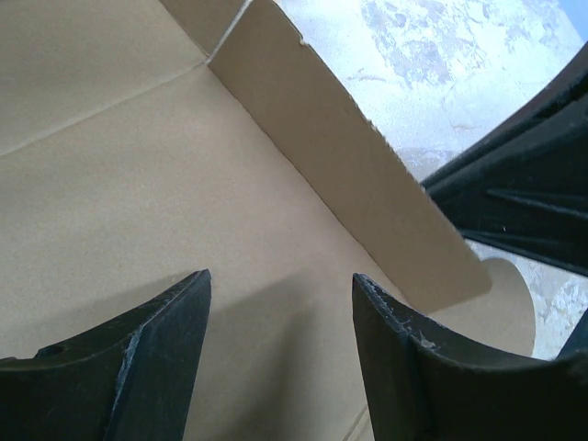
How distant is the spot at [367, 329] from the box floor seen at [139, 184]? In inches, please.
4.4 in
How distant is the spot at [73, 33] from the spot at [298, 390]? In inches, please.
7.5 in
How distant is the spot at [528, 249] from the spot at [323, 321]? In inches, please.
3.7 in
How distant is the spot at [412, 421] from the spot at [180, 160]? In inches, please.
5.5 in
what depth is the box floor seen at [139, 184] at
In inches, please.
6.0 in
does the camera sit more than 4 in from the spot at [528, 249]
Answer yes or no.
yes
